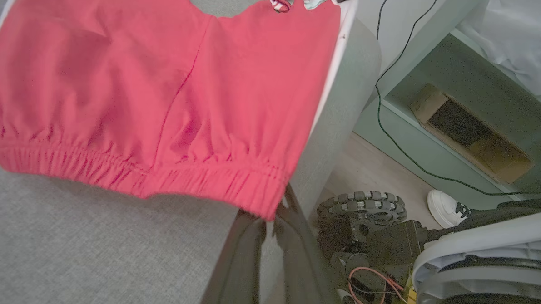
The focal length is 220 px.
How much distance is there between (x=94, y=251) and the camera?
0.131m

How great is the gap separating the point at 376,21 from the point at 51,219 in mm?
985

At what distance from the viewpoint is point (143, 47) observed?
0.201 m

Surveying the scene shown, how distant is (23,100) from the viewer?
0.133 m

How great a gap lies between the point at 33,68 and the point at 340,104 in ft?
1.050

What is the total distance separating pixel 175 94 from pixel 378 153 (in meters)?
0.796

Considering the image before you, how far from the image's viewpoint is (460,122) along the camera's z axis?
2.488ft

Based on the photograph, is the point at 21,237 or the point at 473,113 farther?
the point at 473,113

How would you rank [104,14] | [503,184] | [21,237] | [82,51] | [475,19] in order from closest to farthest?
[21,237]
[82,51]
[104,14]
[475,19]
[503,184]

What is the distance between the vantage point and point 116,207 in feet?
0.480

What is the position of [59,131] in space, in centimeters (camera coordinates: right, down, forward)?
(-13.3, -1.3, 13.4)

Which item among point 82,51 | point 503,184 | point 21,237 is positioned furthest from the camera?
point 503,184

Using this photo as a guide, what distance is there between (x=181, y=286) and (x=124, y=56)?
0.607 ft

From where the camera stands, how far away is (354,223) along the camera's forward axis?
43.6 cm

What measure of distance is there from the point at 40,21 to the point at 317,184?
274 mm

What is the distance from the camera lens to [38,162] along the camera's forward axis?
123 millimetres

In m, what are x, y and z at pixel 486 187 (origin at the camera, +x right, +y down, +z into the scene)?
(0.760, 0.123, 0.755)

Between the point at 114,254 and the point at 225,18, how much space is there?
26.2 centimetres

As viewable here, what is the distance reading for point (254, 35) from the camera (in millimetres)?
254

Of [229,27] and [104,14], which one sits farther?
[229,27]

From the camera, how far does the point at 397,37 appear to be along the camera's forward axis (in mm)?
792

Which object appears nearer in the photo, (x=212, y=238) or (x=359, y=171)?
(x=212, y=238)

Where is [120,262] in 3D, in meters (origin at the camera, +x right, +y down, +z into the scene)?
(-0.095, 0.071, 0.134)
